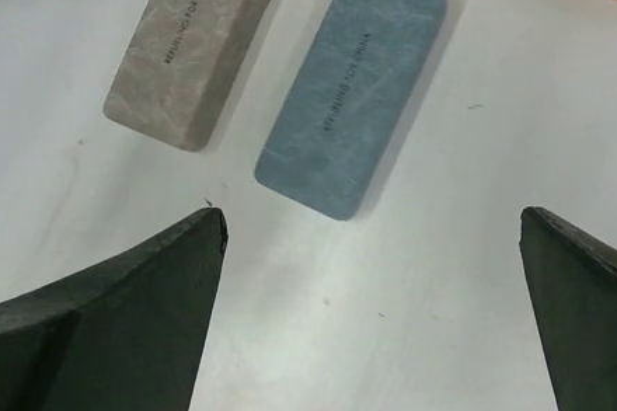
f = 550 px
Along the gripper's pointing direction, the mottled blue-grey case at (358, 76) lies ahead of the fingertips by 6.6 inches.
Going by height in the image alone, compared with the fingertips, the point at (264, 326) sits lower.
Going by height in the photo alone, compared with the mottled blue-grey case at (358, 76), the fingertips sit lower.
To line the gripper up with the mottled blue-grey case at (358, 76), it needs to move 0.4 inches to the left.
